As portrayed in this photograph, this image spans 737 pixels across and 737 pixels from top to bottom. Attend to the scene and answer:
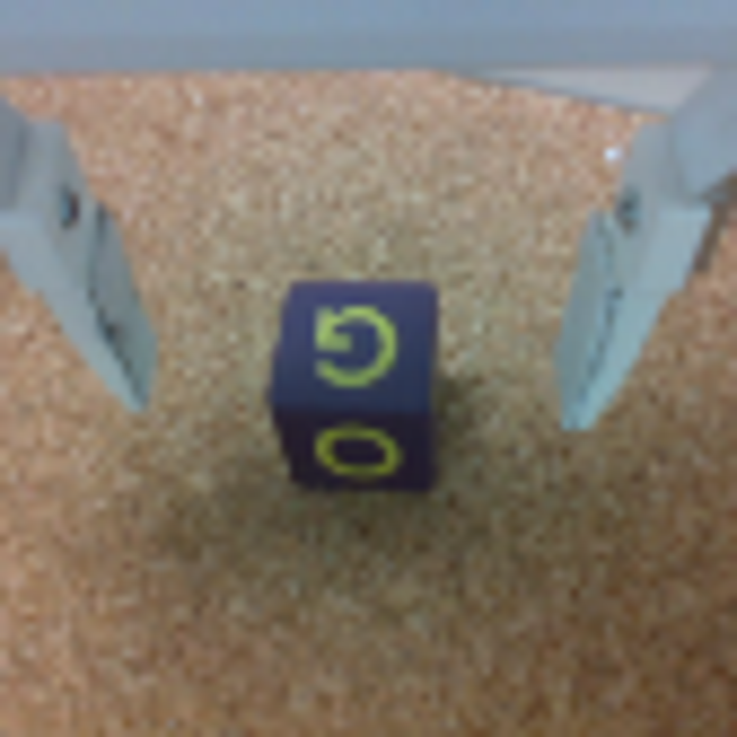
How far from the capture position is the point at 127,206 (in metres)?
0.278

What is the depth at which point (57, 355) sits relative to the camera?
0.809 feet

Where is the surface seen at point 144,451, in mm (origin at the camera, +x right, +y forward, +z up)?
(-57, 227, -20)

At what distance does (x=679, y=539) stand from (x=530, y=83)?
159mm

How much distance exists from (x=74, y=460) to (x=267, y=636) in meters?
0.068

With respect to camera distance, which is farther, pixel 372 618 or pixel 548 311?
pixel 548 311

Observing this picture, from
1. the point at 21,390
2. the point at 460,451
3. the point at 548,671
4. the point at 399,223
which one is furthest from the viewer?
the point at 399,223

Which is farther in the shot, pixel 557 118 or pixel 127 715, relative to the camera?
pixel 557 118

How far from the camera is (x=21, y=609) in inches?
8.09

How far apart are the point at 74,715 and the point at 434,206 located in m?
0.162

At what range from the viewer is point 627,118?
0.284 meters

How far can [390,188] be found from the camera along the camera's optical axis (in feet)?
0.899

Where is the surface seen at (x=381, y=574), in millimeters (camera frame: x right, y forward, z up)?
(1, 203, -45)

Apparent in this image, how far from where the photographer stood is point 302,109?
11.71 inches

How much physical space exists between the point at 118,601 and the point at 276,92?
0.574 ft

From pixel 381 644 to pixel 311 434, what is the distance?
47 millimetres

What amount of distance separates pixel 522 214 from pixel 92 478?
5.38 inches

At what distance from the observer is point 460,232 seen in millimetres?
262

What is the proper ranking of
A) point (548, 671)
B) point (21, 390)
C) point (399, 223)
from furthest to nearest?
point (399, 223) > point (21, 390) > point (548, 671)

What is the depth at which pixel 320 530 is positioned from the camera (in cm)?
21.1

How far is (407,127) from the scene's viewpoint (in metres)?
0.289

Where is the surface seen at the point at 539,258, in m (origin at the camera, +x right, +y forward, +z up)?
(0.044, 0.254, 0.031)

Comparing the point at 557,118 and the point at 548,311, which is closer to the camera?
the point at 548,311
